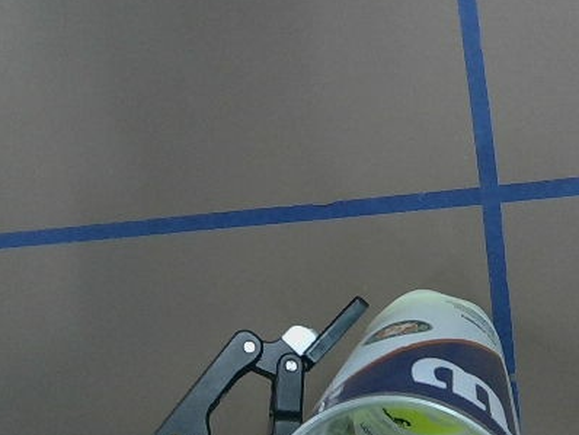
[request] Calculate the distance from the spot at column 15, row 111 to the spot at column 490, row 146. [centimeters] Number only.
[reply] 30.1
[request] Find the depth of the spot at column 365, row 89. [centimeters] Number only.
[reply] 38.5
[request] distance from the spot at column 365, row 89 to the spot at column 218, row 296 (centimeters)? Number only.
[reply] 15.3
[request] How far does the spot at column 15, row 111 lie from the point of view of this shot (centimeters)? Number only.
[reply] 44.4
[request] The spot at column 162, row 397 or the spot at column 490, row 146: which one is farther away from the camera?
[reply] spot at column 162, row 397
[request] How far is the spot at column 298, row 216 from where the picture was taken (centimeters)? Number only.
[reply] 39.8
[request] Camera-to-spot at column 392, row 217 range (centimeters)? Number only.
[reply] 38.4
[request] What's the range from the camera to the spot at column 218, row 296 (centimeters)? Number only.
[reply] 41.4
